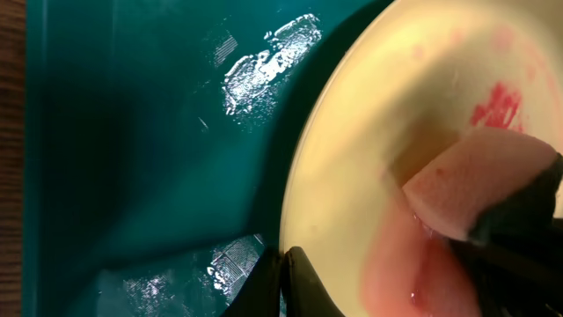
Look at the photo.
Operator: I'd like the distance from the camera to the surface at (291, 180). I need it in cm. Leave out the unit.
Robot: 10.7
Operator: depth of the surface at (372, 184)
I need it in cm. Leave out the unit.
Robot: 11.7
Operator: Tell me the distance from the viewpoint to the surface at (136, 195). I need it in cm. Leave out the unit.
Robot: 9.4
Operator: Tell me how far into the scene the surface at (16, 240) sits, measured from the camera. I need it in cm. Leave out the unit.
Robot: 8.7
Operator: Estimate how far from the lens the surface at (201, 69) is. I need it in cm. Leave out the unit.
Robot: 9.3
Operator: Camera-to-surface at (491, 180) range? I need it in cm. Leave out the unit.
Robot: 10.0
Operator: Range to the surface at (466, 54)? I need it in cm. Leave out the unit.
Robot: 12.2
